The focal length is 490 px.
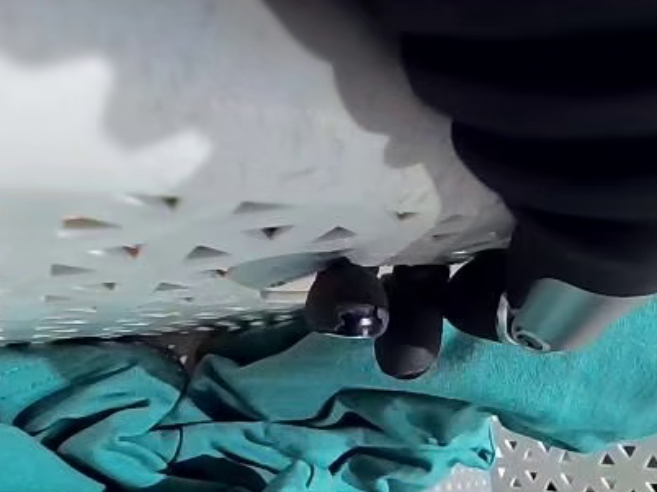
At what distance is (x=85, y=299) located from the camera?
0.334 ft

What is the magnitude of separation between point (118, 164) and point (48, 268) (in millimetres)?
37

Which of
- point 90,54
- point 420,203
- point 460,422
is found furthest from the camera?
point 460,422

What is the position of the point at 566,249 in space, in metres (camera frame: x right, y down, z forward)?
(0.031, 0.000, 0.063)

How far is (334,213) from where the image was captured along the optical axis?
0.07 meters

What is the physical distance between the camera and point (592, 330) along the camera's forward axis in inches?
3.08

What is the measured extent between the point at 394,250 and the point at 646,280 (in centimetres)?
4.0

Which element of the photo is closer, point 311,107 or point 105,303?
point 311,107

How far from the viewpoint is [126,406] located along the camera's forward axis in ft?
0.52

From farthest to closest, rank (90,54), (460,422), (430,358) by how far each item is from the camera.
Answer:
(460,422)
(430,358)
(90,54)

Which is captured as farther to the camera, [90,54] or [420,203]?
[420,203]

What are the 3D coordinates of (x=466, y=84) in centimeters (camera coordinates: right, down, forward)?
(1.4, -1.6, 5.1)

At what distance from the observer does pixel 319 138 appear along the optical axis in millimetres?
56

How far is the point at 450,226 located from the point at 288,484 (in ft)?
0.33

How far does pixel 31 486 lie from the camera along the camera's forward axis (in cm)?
14.5

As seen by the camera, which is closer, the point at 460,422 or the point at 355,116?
the point at 355,116

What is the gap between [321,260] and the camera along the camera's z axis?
0.09 meters

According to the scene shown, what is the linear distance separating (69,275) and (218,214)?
0.03 m

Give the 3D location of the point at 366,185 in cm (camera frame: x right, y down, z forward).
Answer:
(0.5, -0.8, 6.5)

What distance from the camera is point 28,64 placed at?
41mm

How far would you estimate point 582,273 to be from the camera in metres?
0.07

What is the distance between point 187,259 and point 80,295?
2.6 centimetres

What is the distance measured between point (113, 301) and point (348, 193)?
64mm
